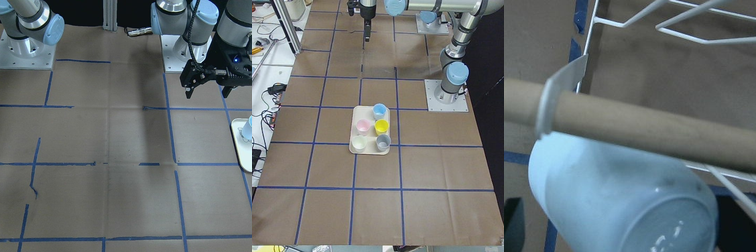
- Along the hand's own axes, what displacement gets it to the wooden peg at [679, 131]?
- Right: 1.3 centimetres, up: 5.4 centimetres, back: 6.6 centimetres.
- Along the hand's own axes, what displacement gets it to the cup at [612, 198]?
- Left: 0.4 centimetres, up: 1.9 centimetres, back: 3.4 centimetres.
